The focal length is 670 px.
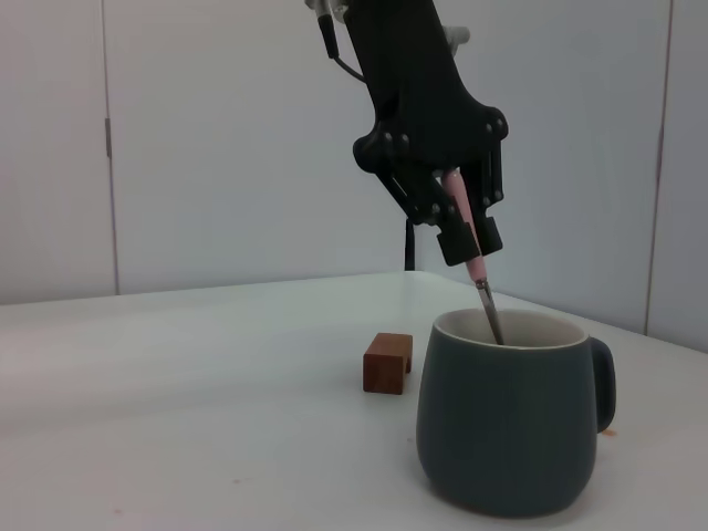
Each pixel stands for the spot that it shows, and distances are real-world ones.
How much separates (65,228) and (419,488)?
59.9 cm

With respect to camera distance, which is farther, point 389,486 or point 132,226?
point 132,226

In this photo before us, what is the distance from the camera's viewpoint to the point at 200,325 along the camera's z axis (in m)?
0.68

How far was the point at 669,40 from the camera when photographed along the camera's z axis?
62.7 centimetres

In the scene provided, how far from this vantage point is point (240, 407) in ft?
1.54

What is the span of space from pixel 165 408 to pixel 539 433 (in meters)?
0.27

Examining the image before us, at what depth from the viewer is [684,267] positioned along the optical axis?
0.64 m

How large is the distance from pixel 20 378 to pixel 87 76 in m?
0.40

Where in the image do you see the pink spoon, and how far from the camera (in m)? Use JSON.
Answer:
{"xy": [476, 268], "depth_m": 0.385}

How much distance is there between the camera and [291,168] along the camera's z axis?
0.90 meters

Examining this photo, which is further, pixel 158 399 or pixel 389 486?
pixel 158 399

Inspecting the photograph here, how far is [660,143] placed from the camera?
2.117 ft

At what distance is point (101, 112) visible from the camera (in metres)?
0.79

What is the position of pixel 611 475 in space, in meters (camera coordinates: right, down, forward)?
(0.142, 0.118, 0.384)

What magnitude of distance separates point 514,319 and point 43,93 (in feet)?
2.04

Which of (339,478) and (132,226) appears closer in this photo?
(339,478)

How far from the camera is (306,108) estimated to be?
895 millimetres

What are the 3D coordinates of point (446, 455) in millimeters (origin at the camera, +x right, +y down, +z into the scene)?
(42, 94, 335)
